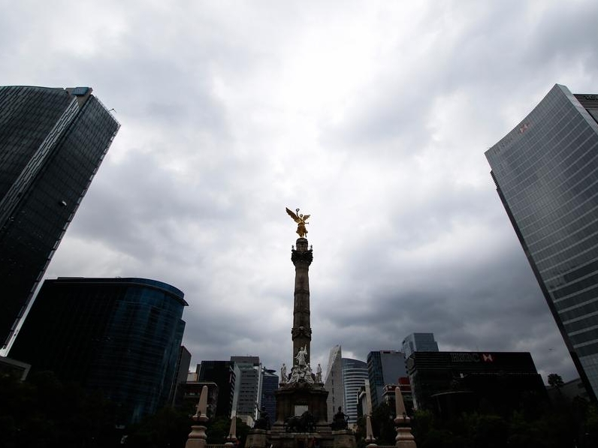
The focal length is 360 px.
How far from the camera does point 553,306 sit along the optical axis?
75985 mm

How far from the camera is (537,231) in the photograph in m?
79.5

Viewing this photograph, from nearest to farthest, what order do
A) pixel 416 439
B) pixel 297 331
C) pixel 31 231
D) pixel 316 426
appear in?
1. pixel 316 426
2. pixel 297 331
3. pixel 416 439
4. pixel 31 231

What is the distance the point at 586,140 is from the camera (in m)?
72.1

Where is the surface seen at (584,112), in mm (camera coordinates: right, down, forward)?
(60033, -23557, 75226)

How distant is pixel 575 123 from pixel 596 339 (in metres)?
43.7

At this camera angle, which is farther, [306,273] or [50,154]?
[50,154]

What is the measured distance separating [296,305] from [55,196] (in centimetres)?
6264

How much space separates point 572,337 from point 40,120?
113 metres

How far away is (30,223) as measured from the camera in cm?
6871

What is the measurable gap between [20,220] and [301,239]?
5655 cm

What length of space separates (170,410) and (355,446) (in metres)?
32.0

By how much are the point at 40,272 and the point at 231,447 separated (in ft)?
231

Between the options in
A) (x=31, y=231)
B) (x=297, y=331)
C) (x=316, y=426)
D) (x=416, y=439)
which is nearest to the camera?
(x=316, y=426)

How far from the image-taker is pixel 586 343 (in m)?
67.1

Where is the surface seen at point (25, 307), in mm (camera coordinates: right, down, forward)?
(-54004, 16461, 69633)

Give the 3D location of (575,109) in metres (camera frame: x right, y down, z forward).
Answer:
(58.52, -24.35, 75.72)

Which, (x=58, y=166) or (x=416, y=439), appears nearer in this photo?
(x=416, y=439)

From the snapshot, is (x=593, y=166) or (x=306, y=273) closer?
(x=306, y=273)

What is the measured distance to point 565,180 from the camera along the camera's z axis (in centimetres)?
7545

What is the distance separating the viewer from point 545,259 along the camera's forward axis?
76.9 meters

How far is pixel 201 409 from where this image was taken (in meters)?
19.4

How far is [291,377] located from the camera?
1374 inches
